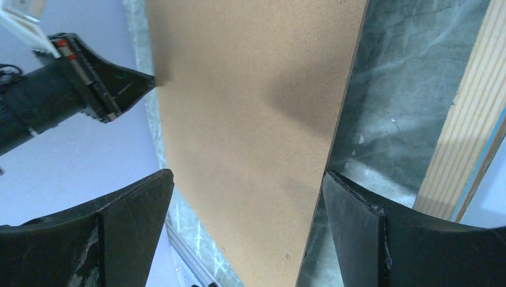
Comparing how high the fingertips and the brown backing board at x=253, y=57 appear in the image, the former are lower.
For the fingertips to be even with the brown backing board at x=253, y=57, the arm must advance 9.1 cm.
